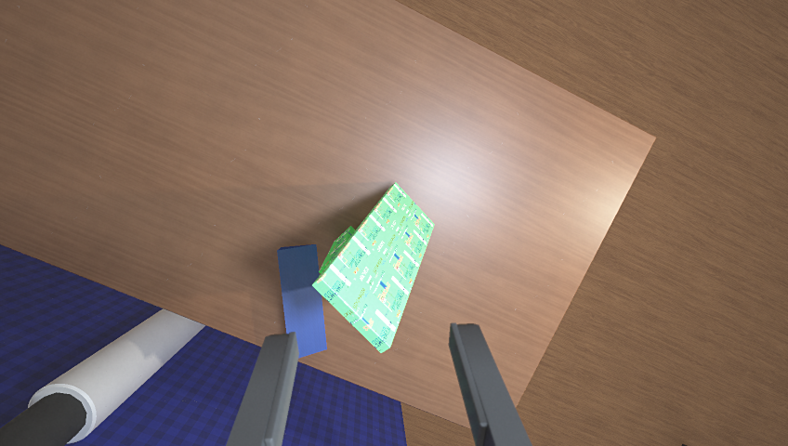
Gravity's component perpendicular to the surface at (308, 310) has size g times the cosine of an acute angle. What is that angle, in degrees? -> 26
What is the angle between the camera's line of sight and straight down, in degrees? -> 8
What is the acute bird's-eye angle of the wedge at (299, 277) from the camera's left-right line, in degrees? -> 86
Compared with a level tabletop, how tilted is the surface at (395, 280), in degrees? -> 66
